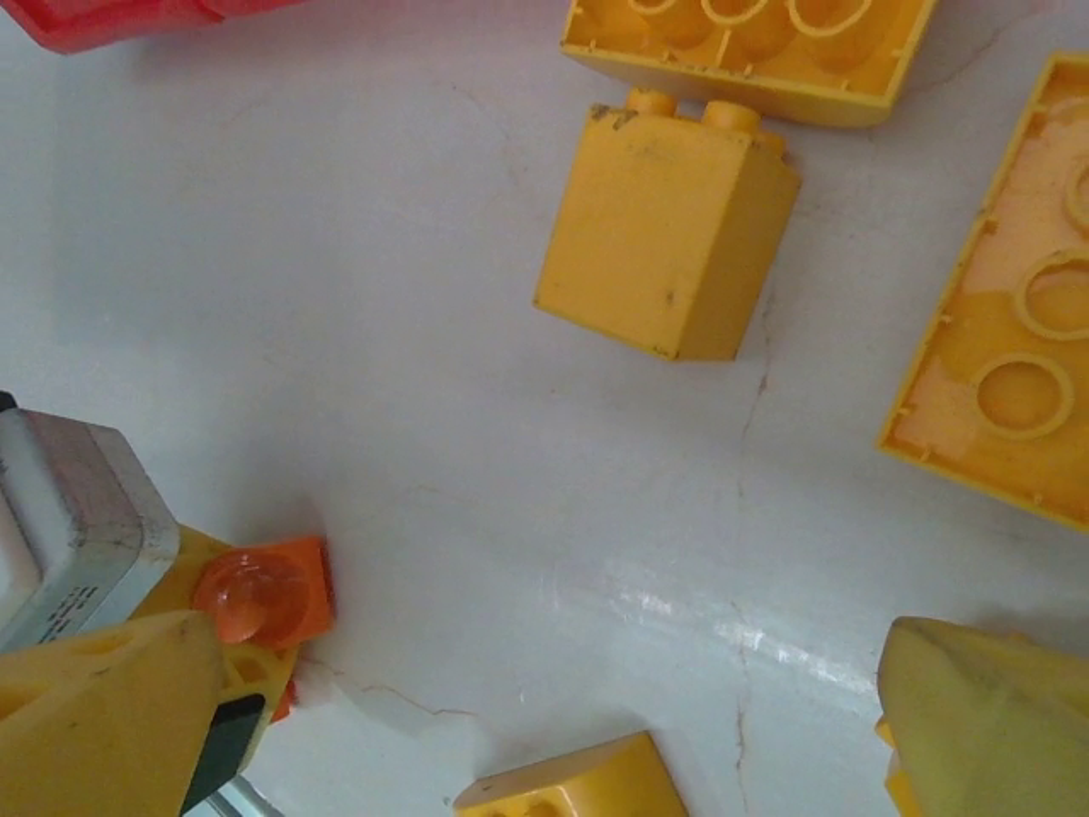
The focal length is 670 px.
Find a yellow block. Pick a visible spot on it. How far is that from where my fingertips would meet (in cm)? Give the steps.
Where the fingertips would meet: pixel (550, 647), depth ≈ 9.4 cm
Yellow block: pixel (674, 211), depth ≈ 11.1 cm
Forward = object depth - fingertip depth = 11.1 - 9.4 = 1.7 cm
Right of the fingertips ≈ 2.1 cm
Down from the fingertips ≈ -6.6 cm
Total distance = √(forward² + right² + down²) = √(1.7² + 2.1² + (-6.6)²) = 7.1 cm
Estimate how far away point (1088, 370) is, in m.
0.10
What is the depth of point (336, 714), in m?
0.22
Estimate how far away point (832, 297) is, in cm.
12.7
